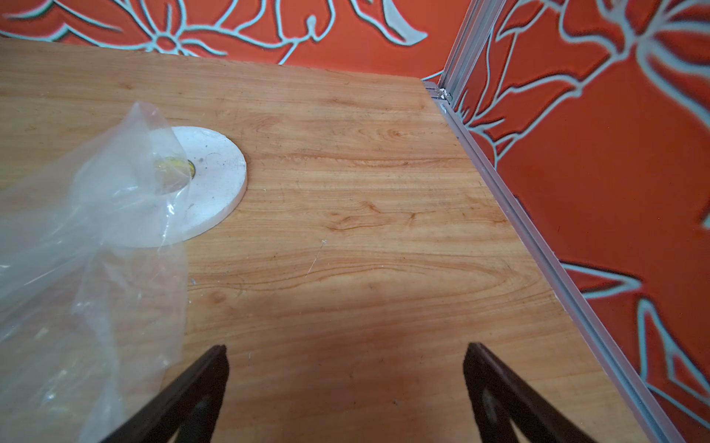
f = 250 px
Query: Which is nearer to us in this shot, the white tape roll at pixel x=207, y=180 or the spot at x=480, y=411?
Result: The spot at x=480, y=411.
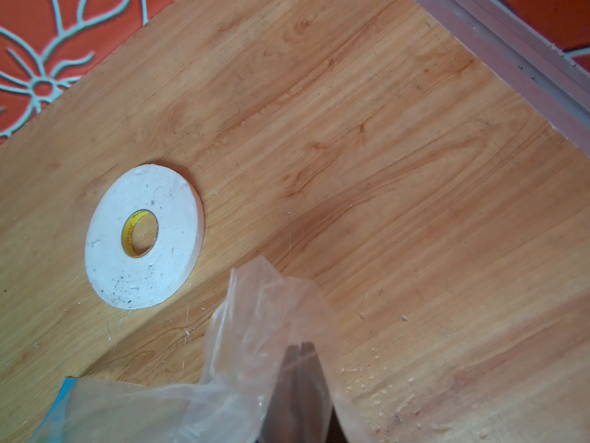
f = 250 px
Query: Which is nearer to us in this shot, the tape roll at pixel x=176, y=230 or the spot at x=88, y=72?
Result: The tape roll at pixel x=176, y=230.
